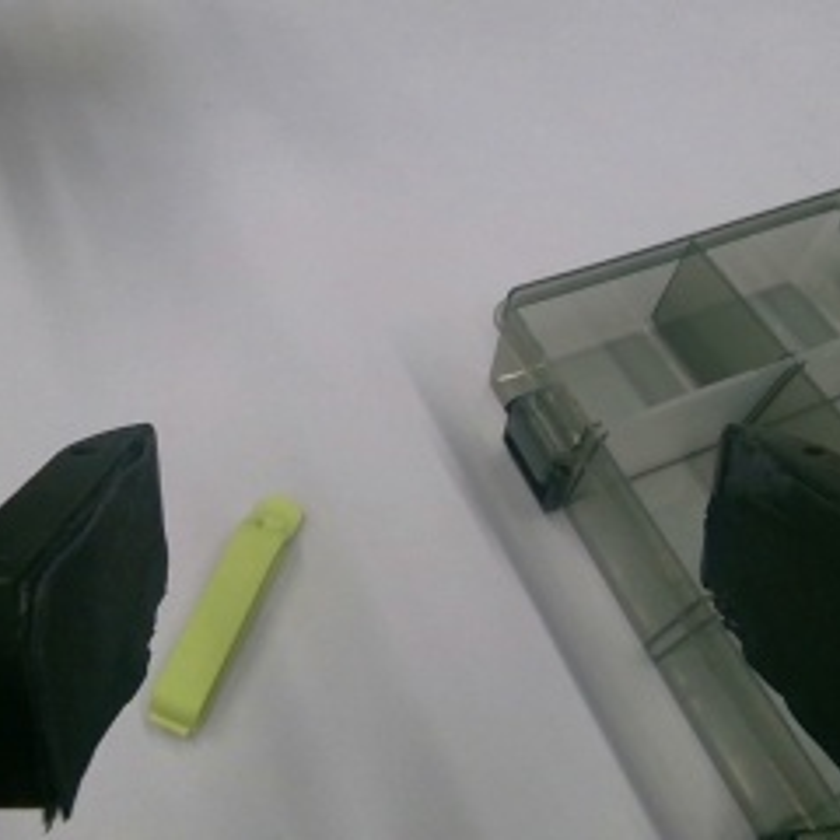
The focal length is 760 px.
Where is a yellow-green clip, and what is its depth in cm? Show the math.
Position in the image: (225, 610)
Endpoints: (166, 729), (280, 497)
Span in pixels = √((280 − 166)² + (729 − 497)²) = 258 px
Actual span ≈ 6.7 cm
Distance from the camera = focal length × actual span ÷ span in pixels = 760 × 6.7 ÷ 258 = 19.7 cm
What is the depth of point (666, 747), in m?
0.189
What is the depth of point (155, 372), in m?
0.246
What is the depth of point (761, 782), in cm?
16.8
